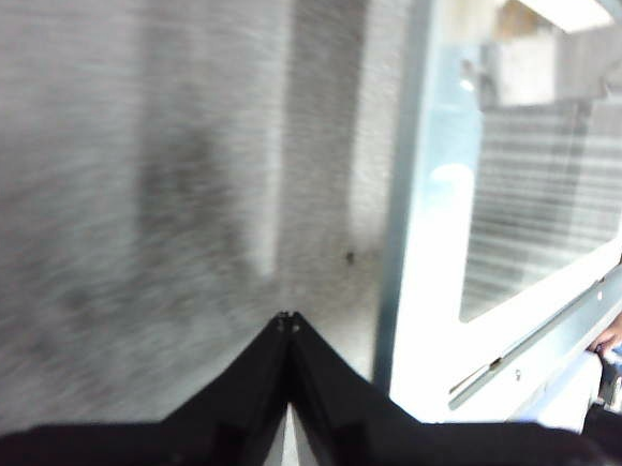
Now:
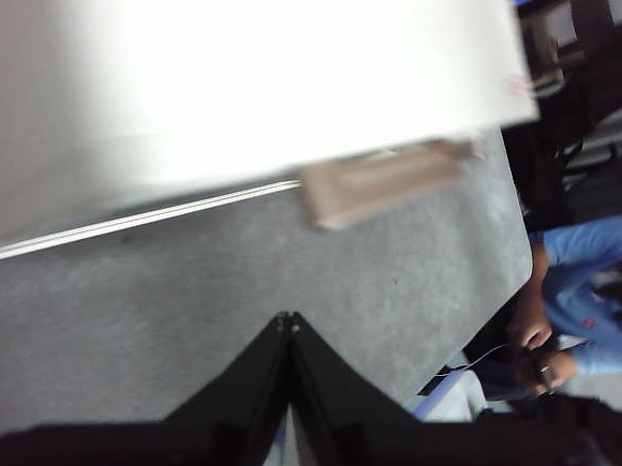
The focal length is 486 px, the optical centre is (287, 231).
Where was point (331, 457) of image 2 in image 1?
on the gripper
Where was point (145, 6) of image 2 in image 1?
out of view
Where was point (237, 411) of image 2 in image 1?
on the gripper
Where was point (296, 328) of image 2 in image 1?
on the gripper
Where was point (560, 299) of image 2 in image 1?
out of view
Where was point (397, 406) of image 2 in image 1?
on the gripper
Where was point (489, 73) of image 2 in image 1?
out of view
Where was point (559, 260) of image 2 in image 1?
out of view
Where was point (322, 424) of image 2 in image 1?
on the gripper
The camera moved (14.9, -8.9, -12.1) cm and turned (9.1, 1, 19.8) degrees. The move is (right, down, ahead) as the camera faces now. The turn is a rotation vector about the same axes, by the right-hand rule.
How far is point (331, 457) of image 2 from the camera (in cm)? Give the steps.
Same point in image 1: it moves with the camera, so can't triangulate
Depth by eye ≈ 7.3 cm
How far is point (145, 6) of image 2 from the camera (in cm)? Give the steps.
Same point in image 1: out of view, so can't triangulate
Depth by eye ≈ 12.1 cm
